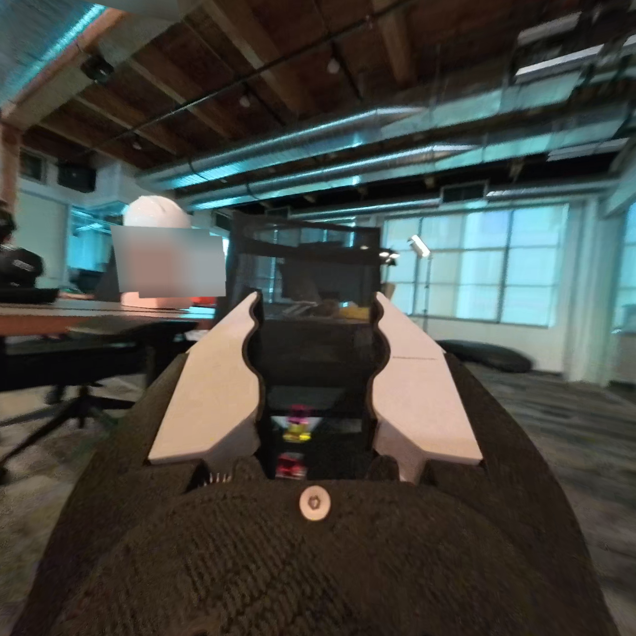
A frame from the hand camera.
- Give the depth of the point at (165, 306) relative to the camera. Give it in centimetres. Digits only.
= 91.7
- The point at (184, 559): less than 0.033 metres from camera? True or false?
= False
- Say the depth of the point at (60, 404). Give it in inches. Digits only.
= 49.1
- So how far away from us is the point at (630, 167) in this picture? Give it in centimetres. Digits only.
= 330.5
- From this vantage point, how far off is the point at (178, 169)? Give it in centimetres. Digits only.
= 454.5
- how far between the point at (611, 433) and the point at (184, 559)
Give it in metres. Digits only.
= 3.118
